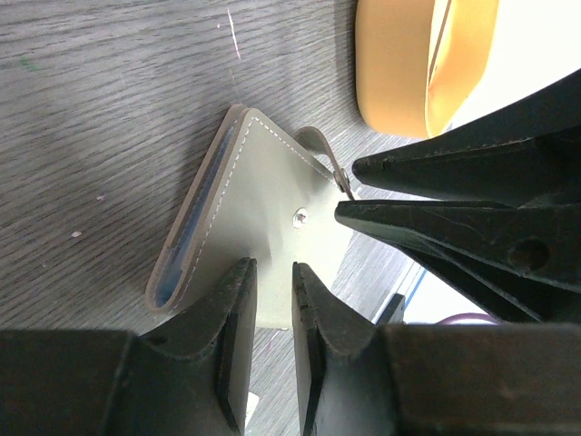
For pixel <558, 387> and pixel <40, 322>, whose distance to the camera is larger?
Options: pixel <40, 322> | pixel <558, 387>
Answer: pixel <40, 322>
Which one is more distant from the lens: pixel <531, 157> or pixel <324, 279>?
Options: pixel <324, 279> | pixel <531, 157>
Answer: pixel <324, 279>
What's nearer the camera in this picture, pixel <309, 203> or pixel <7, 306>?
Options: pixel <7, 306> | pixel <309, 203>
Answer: pixel <7, 306>
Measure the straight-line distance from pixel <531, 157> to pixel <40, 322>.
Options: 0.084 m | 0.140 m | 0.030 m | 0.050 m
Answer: 0.140 m
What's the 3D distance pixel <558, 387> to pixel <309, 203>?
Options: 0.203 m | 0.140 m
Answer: 0.140 m
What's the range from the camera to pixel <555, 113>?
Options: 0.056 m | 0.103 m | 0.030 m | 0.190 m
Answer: 0.103 m
